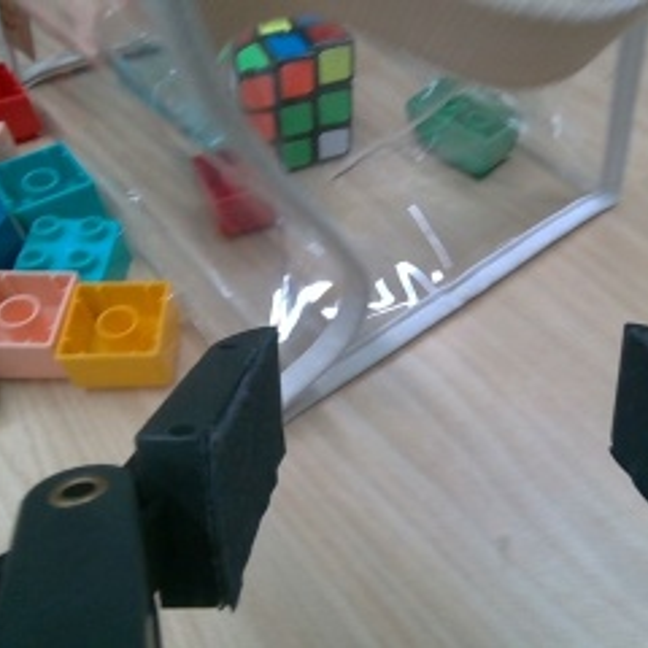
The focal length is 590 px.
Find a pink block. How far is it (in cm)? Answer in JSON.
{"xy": [6, 328], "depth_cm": 18.9}
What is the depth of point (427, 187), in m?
0.282
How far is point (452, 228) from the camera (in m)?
0.266
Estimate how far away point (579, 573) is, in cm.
18.1
